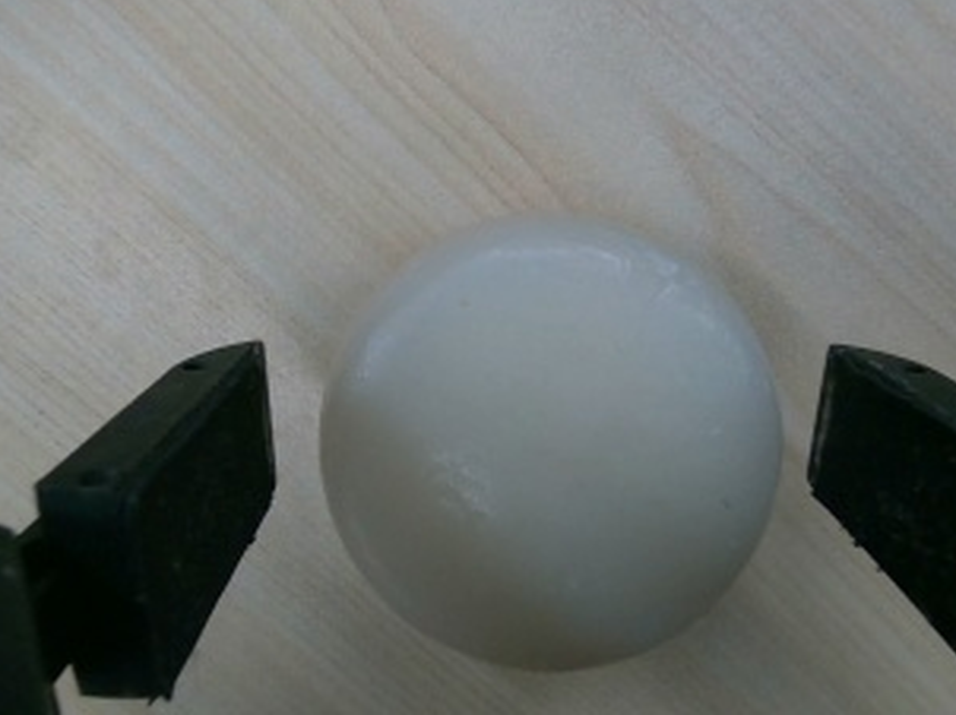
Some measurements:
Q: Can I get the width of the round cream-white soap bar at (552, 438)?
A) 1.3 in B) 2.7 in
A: B
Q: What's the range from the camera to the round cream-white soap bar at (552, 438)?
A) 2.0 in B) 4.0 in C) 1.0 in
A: B
